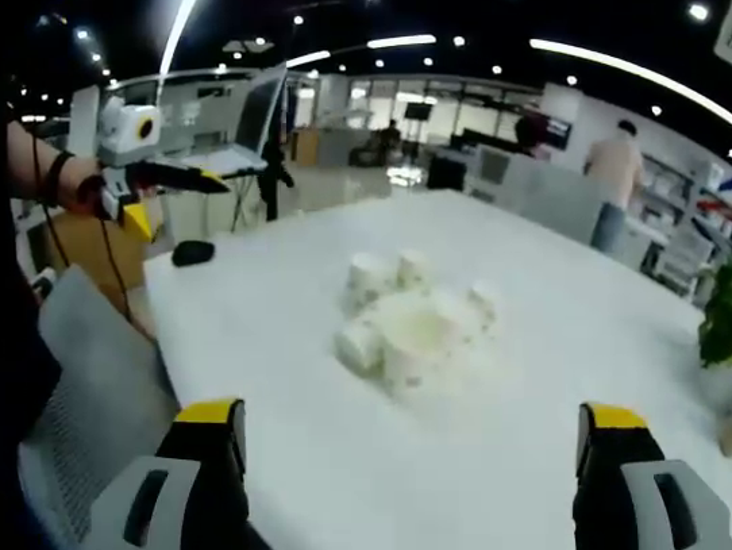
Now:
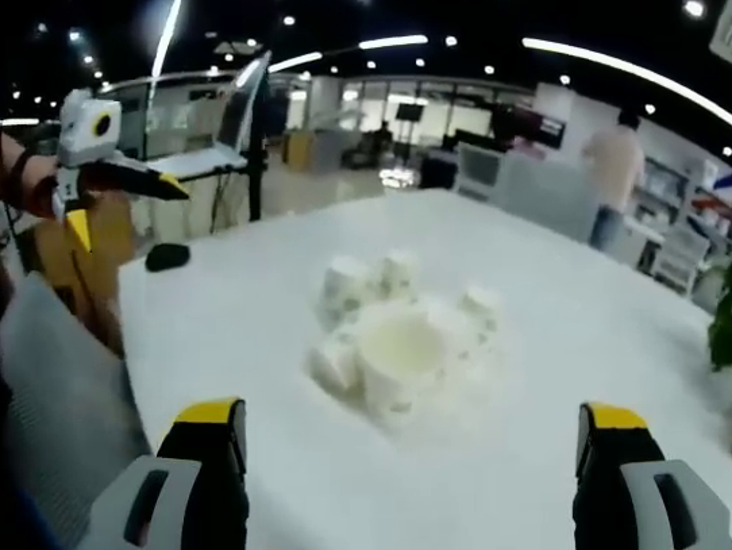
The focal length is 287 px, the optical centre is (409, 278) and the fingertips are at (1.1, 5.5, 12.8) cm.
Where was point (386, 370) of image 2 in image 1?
[405, 348]
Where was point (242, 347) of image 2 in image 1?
[271, 333]
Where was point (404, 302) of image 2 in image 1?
[417, 294]
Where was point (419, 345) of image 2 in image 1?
[431, 329]
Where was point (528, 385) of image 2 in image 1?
[526, 372]
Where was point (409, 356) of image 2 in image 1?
[423, 337]
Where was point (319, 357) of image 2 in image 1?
[343, 339]
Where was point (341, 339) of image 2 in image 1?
[364, 324]
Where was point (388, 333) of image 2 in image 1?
[404, 319]
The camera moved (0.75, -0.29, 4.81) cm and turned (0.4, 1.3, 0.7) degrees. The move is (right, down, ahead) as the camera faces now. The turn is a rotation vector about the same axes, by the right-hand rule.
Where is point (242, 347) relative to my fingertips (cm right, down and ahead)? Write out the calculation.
Match in image 1: (271, 333)
Lens distortion: too large to triangulate
Depth by eye ≈ 28.1 cm
Right of the camera ≈ -19.1 cm
Down from the camera ≈ 7.9 cm
Offset = (right, down, depth) - fingertips = (-19.1, 7.9, 28.1) - (1.1, 5.5, 12.8) = (-20.2, 2.4, 15.3) cm
Between the fingers? no
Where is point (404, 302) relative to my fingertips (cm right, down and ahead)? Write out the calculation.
Match in image 1: (417, 294)
Lens distortion: small
Without the rotation = (417, 294) rotated by (-0.4, -1.3, -0.7) degrees = (411, 296)
Parallax in x = 411 - 404 = 7 px, too small to triangulate
Depth by eye ≈ 30.8 cm
Right of the camera = (x - centre x) · depth / focal length = (404 - 409) · 30.8 / 287 = -0.5 cm
Down from the camera = (y - centre y) · depth / focal length = (302 - 278) · 30.8 / 287 = 2.6 cm
Offset = (right, down, depth) - fingertips = (-0.5, 2.6, 30.8) - (1.1, 5.5, 12.8) = (-1.6, -2.9, 18.0) cm
Between the fingers? no
